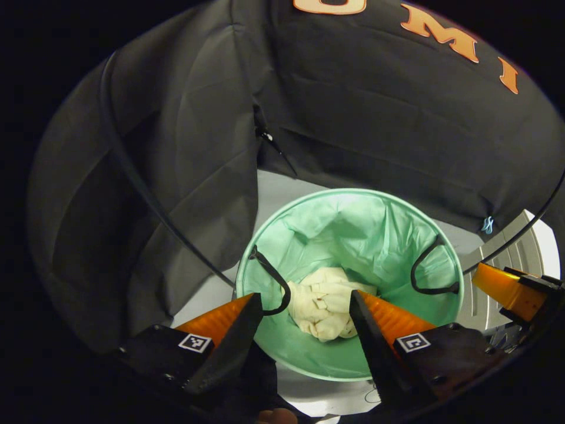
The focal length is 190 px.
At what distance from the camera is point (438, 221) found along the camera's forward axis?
82.8 cm

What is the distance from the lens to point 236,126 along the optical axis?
0.697 metres

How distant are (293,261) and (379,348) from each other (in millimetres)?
381

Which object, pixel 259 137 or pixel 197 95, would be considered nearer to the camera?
pixel 197 95

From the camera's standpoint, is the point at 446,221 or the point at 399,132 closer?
the point at 399,132

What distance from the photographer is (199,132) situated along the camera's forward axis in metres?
0.570

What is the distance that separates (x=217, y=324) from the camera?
92 millimetres

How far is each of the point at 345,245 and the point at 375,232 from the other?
99 mm

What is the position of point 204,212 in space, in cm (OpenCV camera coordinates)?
(-31.0, 0.3, 70.2)

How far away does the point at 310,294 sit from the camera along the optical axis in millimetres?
456

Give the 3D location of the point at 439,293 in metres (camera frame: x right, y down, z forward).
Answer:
(0.261, 0.160, 0.205)

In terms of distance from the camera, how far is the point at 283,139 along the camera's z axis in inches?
34.07

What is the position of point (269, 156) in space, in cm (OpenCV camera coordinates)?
(-7.7, -33.9, 97.5)

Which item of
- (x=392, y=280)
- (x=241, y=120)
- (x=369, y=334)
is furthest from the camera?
(x=241, y=120)

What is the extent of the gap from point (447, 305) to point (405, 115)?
2.487ft

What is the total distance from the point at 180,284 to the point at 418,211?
804mm

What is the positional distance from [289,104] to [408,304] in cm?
90.8

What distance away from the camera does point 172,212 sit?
1.945 ft

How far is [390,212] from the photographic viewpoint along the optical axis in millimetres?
343

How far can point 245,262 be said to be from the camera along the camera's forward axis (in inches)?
10.57

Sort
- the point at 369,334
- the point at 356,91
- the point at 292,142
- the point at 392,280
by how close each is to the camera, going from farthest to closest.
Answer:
the point at 292,142 → the point at 356,91 → the point at 392,280 → the point at 369,334

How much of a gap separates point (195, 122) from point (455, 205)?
129.9 centimetres
